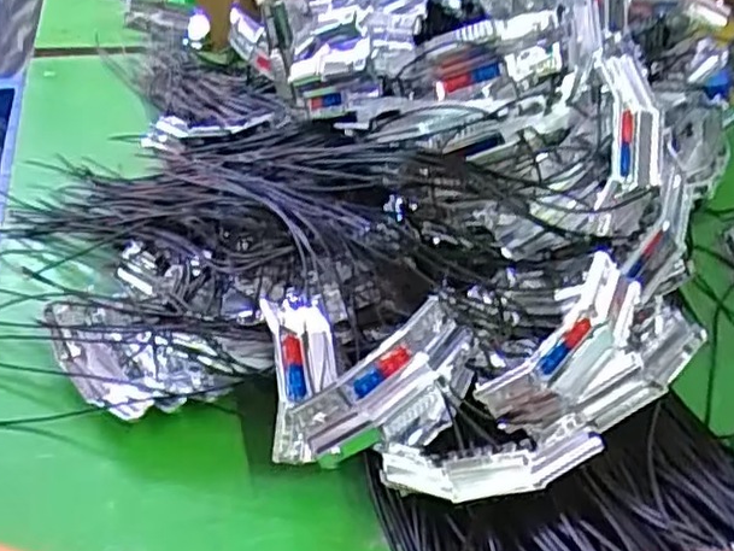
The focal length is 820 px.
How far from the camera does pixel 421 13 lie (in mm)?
481

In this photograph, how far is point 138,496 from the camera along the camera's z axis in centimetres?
40.7

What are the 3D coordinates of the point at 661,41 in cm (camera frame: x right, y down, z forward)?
(22.0, -17.7, 64.6)

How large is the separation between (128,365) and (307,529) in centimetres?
13.6

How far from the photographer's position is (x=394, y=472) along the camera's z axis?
1.263 feet

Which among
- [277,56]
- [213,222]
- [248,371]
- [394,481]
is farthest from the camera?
[277,56]

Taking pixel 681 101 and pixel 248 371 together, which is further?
pixel 681 101

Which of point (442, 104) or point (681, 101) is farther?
point (681, 101)

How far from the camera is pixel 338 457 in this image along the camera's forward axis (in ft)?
1.314

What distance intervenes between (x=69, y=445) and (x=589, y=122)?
1.069 feet

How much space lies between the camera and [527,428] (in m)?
0.409

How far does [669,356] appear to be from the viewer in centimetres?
43.2

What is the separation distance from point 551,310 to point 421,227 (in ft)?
0.272

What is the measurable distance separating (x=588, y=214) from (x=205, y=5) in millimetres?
543

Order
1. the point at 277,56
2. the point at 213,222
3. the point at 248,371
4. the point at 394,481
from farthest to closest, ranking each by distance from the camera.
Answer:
the point at 277,56 → the point at 213,222 → the point at 248,371 → the point at 394,481

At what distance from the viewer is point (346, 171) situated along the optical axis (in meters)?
0.473

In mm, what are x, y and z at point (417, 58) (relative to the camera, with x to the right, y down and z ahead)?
(28, -122, 467)

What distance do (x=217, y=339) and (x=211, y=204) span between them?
0.353 feet

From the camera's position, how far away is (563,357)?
408mm

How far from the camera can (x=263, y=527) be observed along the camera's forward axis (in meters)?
0.409

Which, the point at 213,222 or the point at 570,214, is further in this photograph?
the point at 213,222

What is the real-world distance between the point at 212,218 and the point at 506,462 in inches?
9.00

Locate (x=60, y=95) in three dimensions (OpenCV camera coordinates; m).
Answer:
(-0.292, -0.172, 0.758)
